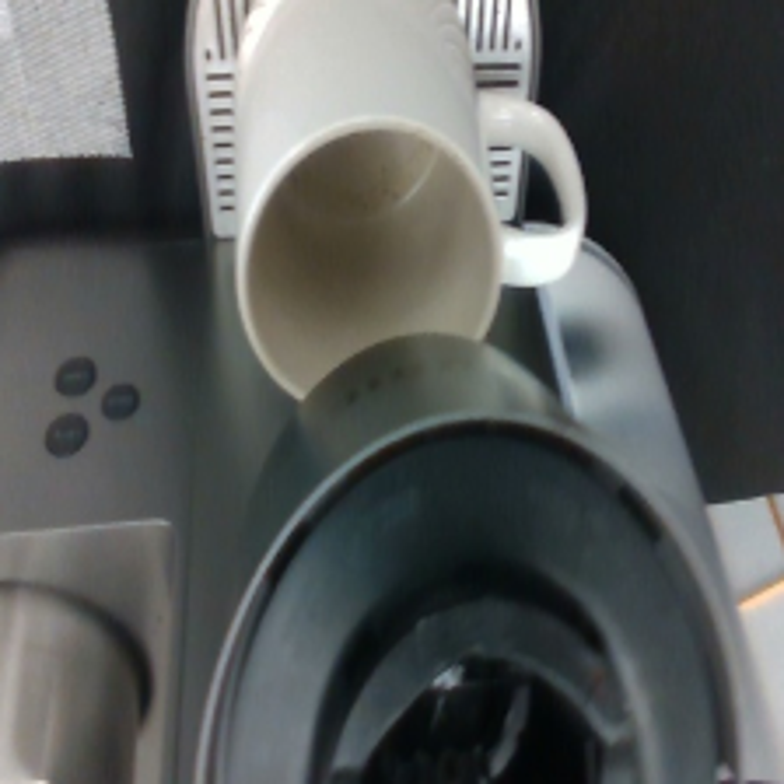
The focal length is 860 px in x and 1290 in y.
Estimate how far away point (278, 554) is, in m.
0.155
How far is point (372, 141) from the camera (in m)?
0.378
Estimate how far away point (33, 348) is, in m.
0.364
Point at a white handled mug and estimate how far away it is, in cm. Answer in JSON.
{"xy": [365, 208], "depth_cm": 38.7}
